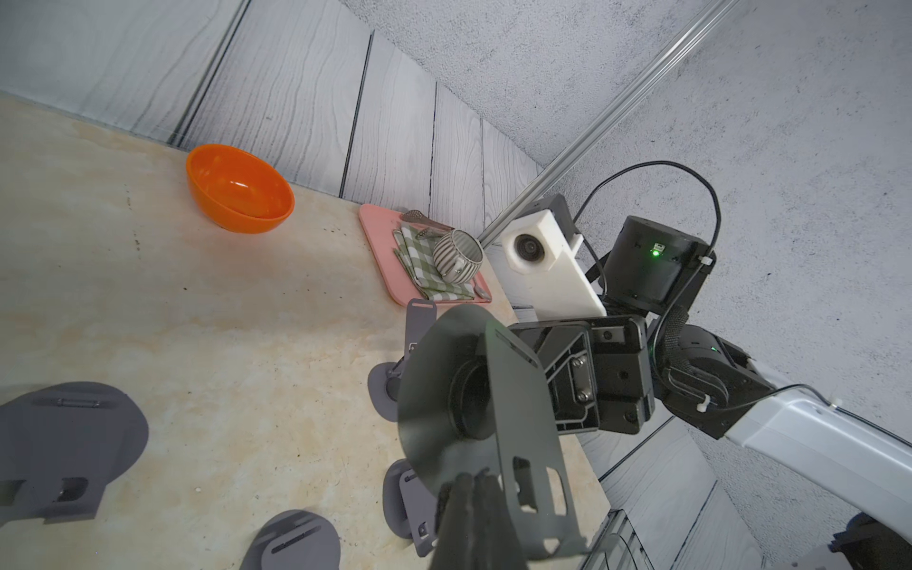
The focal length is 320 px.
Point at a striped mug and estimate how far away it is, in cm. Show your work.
Location: (457, 250)
Edge pixels: (439, 239), (474, 275)
Apparent size = √((474 - 439)² + (275 - 239)²) = 50 px
True size ≈ 9.7 cm
Distance = focal length · true size / apparent size = 320 · 9.7 / 50 = 62.1 cm
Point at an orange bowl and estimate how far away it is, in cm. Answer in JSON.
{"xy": [239, 188], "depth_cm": 41.5}
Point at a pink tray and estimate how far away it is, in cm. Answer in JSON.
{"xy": [381, 220], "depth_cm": 63.2}
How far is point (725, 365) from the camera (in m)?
0.240
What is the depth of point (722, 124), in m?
0.615
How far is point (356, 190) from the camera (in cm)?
61.2
